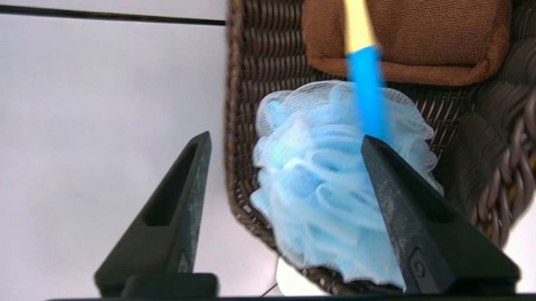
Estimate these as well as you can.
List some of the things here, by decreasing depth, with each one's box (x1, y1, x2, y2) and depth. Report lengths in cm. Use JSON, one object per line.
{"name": "brown wicker basket", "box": [225, 0, 536, 294], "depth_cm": 14.3}
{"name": "brown cloth", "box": [302, 0, 512, 86], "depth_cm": 14.2}

